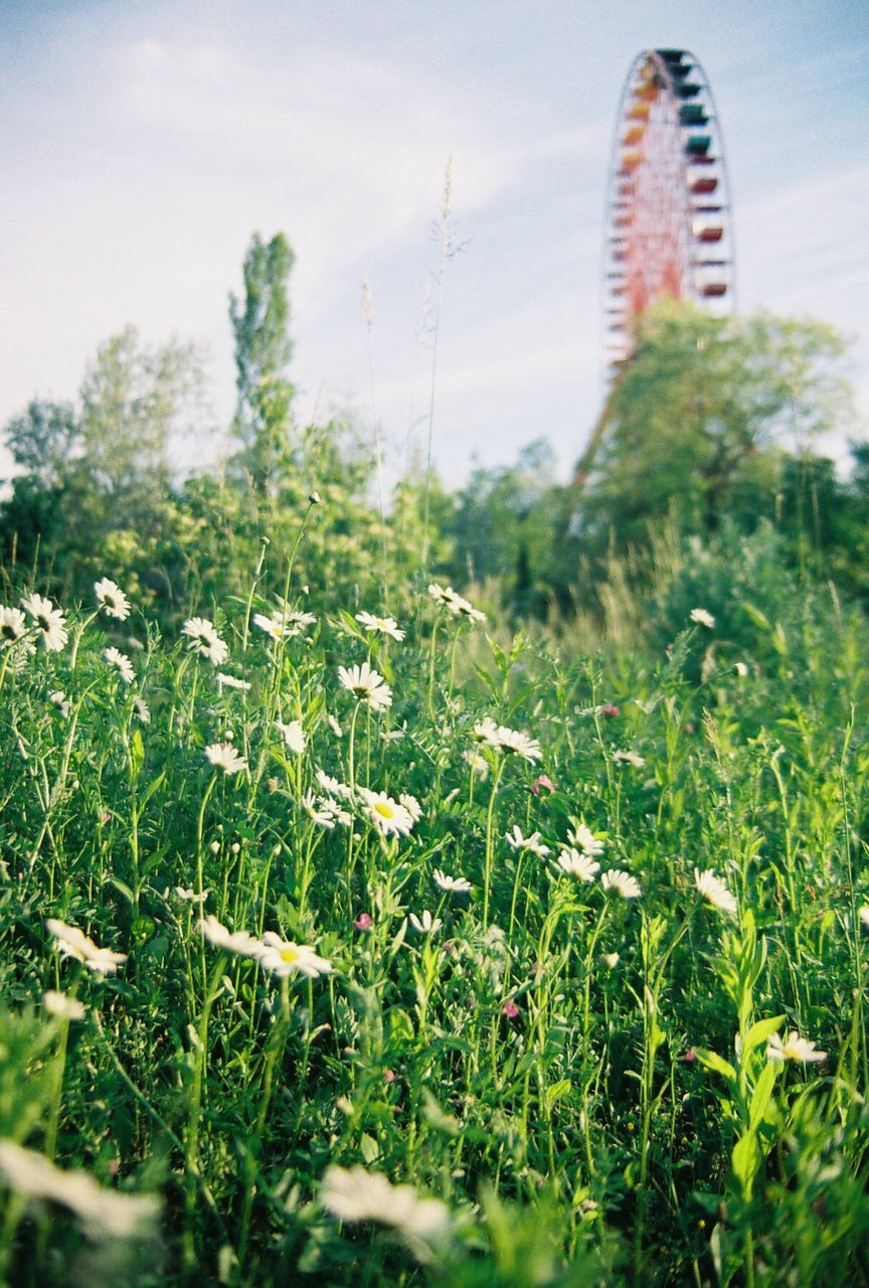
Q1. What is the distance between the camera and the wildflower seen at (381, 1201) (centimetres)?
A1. 35.9 cm

